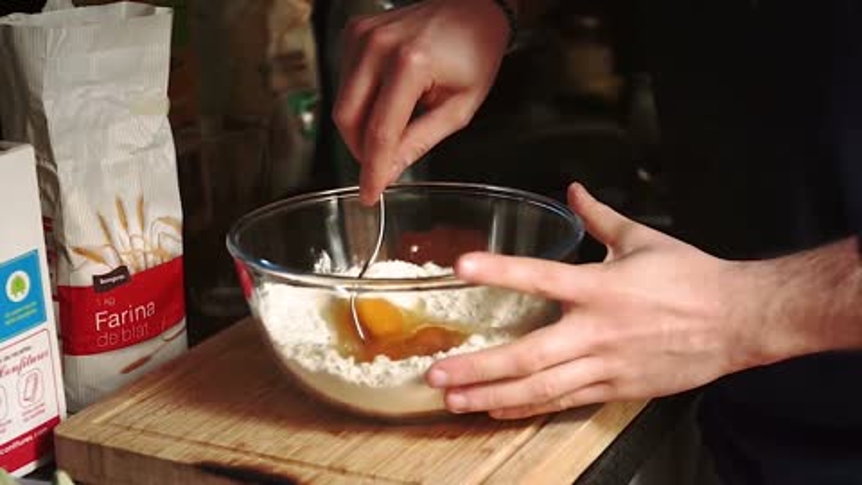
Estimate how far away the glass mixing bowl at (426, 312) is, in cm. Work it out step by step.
Opposite edges: (225, 243), (580, 243)
Real span ≈ 27.6 cm
Apparent span = 580 − 225 = 355 px
Focal length ≈ 1390 px
Distance = focal length × real span ÷ apparent span = 1390 × 27.6 ÷ 355 = 108.1 cm
